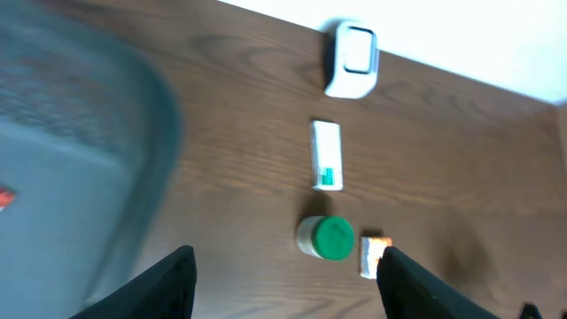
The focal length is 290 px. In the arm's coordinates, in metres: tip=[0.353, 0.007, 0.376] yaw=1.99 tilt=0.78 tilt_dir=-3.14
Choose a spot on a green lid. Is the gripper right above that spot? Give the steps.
Green lid: pixel (333, 234)
Spot straight below the gripper: (191, 236)
Error right in the picture ≈ 0.200 m
Error up in the picture ≈ 0.007 m
Picture right, in the arm's axes = (cos(yaw), sin(yaw)) = (cos(1.99), sin(1.99)) = (-0.407, 0.913)
Picture up, in the arm's axes = (-sin(yaw), cos(yaw)) = (-0.913, -0.407)
Move = error right × picture right + error up × picture up = 0.200 × (-0.407, 0.913) + 0.007 × (-0.913, -0.407) = (-0.088, 0.180) m
Target = tip + move = (0.353, 0.007) + (-0.088, 0.180) = (0.265, 0.187) m
Length of the move = √((-0.088)² + 0.180²) = 0.200 m
Lined up (within 0.02 m)? 0.200 ≥ 0.02, so no
